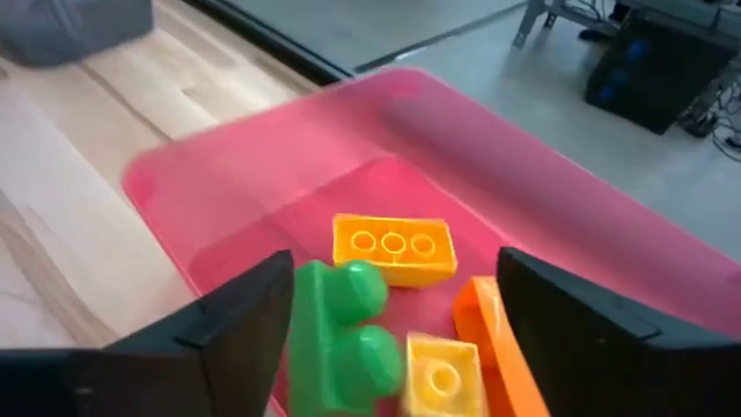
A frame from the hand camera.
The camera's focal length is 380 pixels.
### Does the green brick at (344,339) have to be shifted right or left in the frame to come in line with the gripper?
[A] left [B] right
B

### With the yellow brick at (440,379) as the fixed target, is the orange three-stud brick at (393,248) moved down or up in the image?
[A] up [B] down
B

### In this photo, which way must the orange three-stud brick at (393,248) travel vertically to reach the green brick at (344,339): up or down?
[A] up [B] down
B

